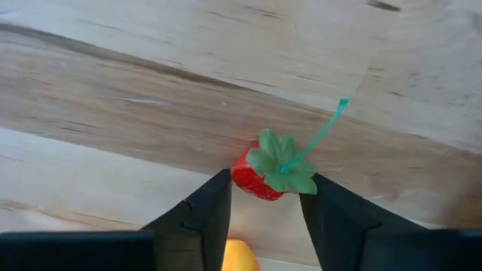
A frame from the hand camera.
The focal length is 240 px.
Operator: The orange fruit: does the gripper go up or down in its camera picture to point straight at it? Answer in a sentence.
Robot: For the fingers to point right at the orange fruit, the wrist-cam view says move down.
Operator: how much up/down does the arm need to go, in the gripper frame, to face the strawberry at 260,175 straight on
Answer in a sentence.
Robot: Looking through the wrist camera, the vertical separation between the gripper's forward line and the strawberry at 260,175 is 1.2 centimeters up.
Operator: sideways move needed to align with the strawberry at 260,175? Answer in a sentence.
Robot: With respect to the gripper tips, the lateral displacement of the strawberry at 260,175 is 0.5 centimeters to the left.
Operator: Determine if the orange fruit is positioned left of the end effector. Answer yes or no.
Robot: yes
